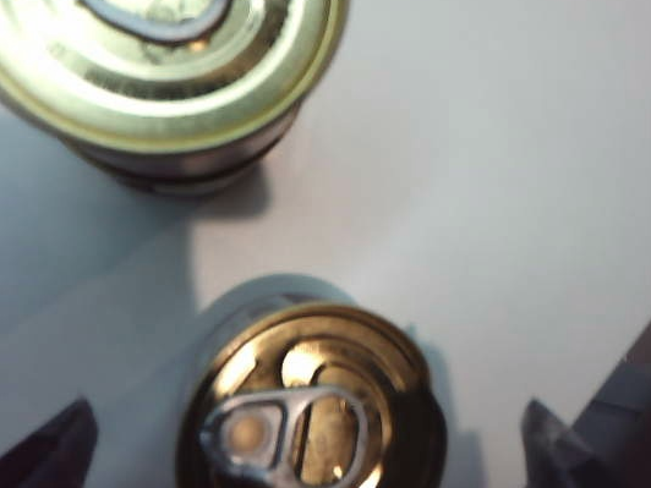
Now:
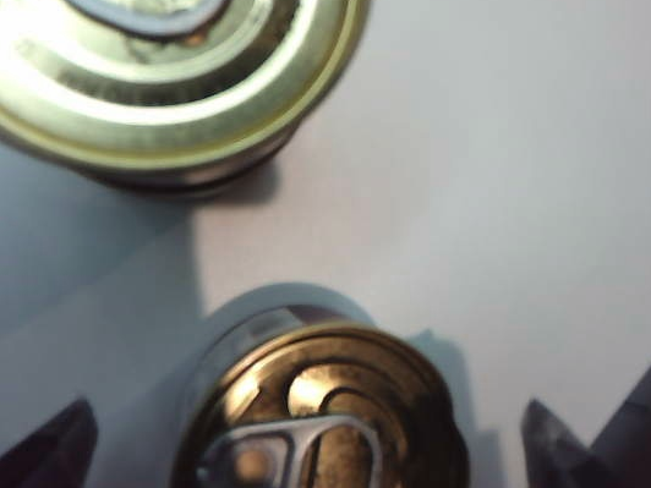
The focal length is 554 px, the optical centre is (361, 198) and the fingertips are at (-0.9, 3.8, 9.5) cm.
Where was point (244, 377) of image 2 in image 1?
[242, 351]
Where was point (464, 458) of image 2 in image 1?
[442, 428]
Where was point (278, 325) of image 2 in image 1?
[273, 306]
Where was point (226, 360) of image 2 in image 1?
[227, 336]
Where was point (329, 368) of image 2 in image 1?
[319, 344]
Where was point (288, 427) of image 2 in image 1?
[282, 396]
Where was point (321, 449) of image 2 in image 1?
[312, 418]
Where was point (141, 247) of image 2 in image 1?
[146, 241]
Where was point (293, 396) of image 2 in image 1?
[286, 369]
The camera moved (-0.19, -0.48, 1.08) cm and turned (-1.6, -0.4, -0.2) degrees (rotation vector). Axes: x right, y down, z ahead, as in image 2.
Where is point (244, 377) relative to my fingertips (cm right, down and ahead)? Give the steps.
Match in image 1: (242, 351)
Lens distortion: small
With the camera's turn undone = (242, 351) rotated by (1.6, 0.4, 0.2) degrees = (246, 334)
Disparity in y = 334 - 377 = -43 px
Pixels from centre = 334 - 198 = 136 px
Depth = (focal length · move down - pixels from centre · move ahead) / disparity = (554 · (-0.48) - 136 · 1.08) / (-43) = (-265.92 - 146.88) / (-43) = -412.8 / (-43) = 9.6 cm
Right of the camera = (x - centre x) · depth / focal length = (244 - 361) · 9.6 / 554 = -2.0 cm
Down from the camera = (y - centre y) · depth / focal length = (377 - 198) · 9.6 / 554 = 3.1 cm
From the fingertips = (right, down, depth) - fingertips = (-2.0, 3.1, 9.6) - (-0.9, 3.8, 9.5) = (-1.1, -0.7, 0.1) cm
Is that point where the fingertips would close? yes
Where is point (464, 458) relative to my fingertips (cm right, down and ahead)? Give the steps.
Match in image 1: (442, 428)
Lens distortion: small
With the camera's turn undone = (442, 428) rotated by (1.6, 0.4, 0.2) degrees = (444, 411)
Disparity in y = 411 - 458 = -47 px
Pixels from centre = 411 - 198 = 213 px
Depth = (focal length · move down - pixels from centre · move ahead) / disparity = (554 · (-0.48) - 213 · 1.08) / (-47) = (-265.92 - 230.04) / (-47) = -495.96 / (-47) = 10.6 cm
Right of the camera = (x - centre x) · depth / focal length = (464 - 361) · 10.6 / 554 = 2.0 cm
Down from the camera = (y - centre y) · depth / focal length = (458 - 198) · 10.6 / 554 = 5.0 cm
From the fingertips = (right, down, depth) - fingertips = (2.0, 5.0, 10.6) - (-0.9, 3.8, 9.5) = (2.9, 1.2, 1.1) cm
Is that point where the fingertips would close? maybe
